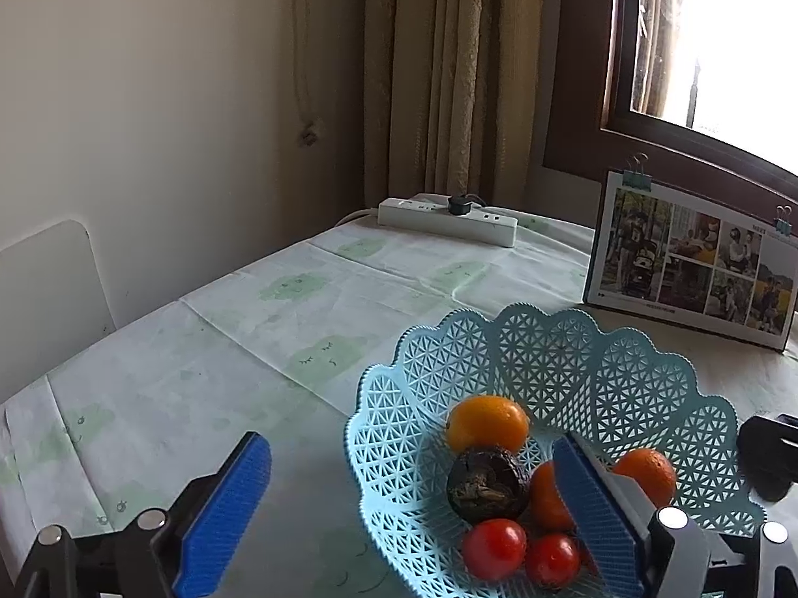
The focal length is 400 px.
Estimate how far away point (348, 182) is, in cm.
87.7
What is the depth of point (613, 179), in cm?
34.8
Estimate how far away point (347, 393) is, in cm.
26.2
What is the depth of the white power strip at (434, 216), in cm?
53.5
